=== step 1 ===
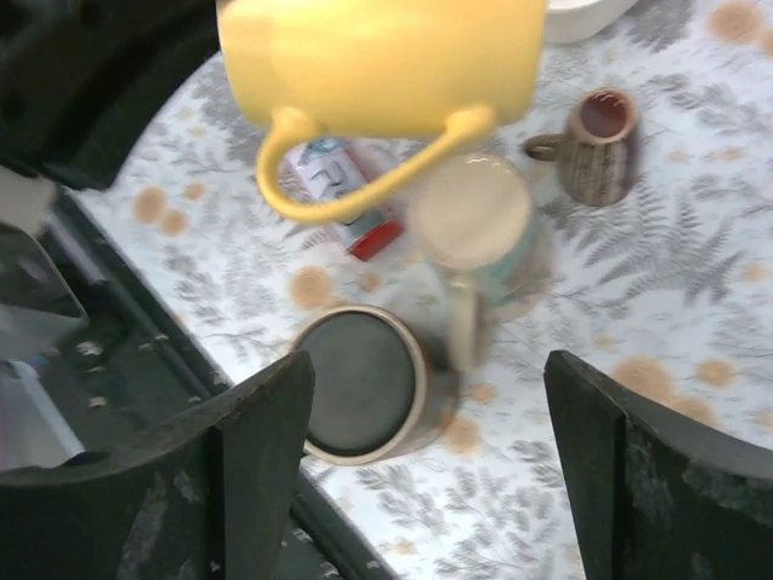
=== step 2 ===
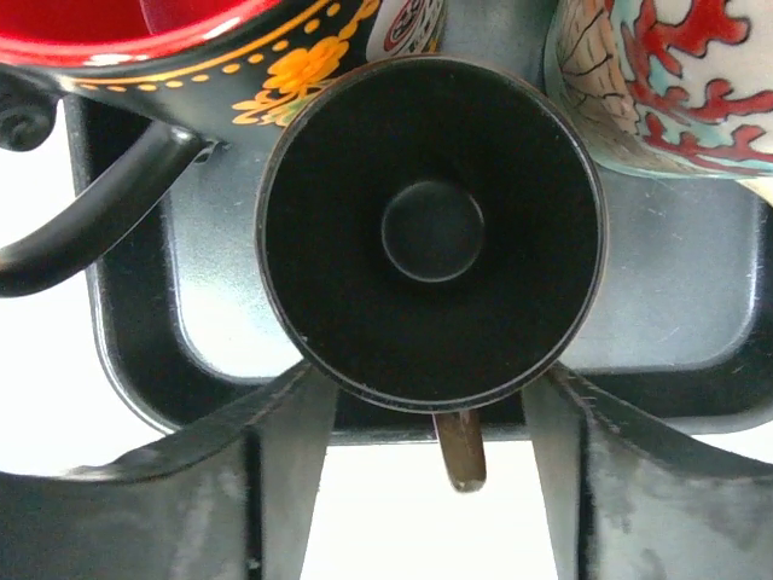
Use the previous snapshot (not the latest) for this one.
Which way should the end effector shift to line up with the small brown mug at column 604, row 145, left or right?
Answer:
Easy: right.
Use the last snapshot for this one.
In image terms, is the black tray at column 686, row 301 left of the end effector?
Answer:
no
